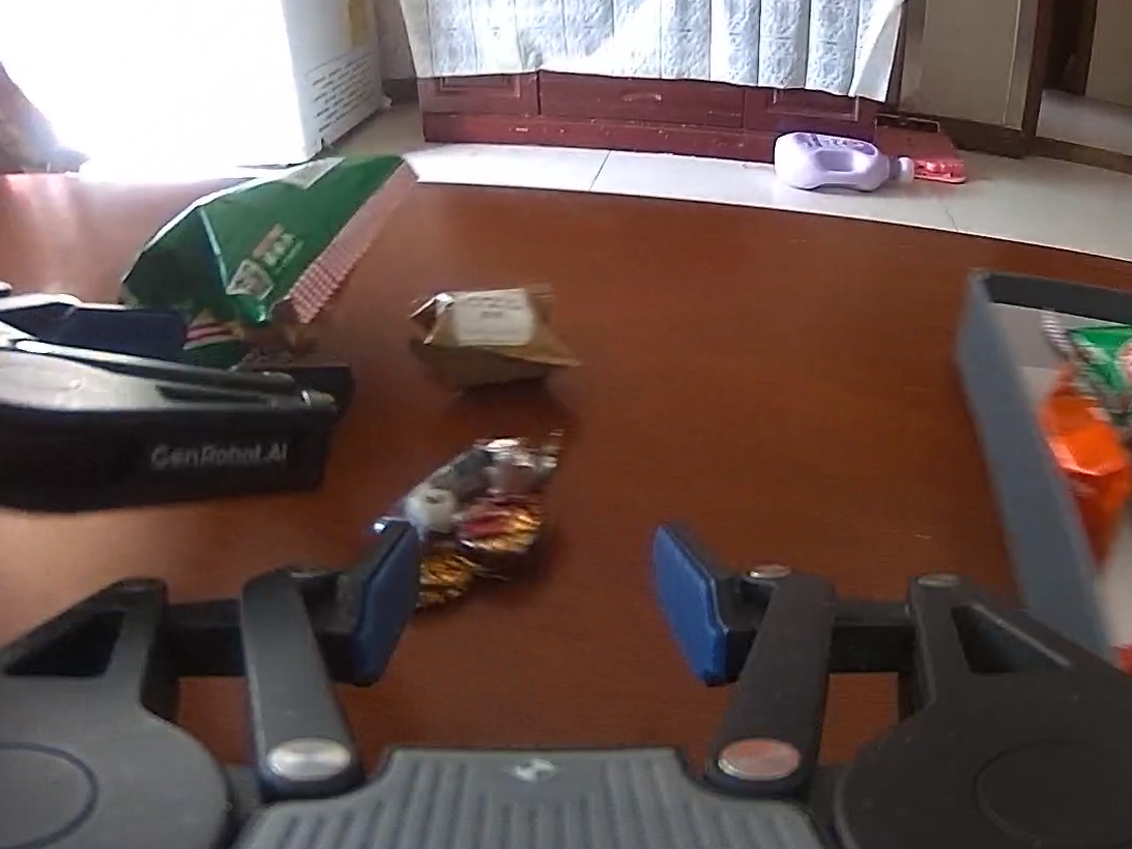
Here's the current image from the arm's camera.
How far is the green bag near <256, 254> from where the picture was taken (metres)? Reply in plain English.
Relative to the camera, the green bag near <256, 254> sits at a depth of 0.255 metres.
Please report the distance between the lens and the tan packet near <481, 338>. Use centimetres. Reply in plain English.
From where the picture was taken, the tan packet near <481, 338> is about 28.2 centimetres away.
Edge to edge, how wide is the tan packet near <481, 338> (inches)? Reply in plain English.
In reality, the tan packet near <481, 338> is 1.4 inches wide.
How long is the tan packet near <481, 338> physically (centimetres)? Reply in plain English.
At full length, the tan packet near <481, 338> measures close to 5.1 centimetres.
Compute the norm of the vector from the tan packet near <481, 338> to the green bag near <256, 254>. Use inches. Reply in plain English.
The 3D distance between the tan packet near <481, 338> and the green bag near <256, 254> comes to 3.4 inches.
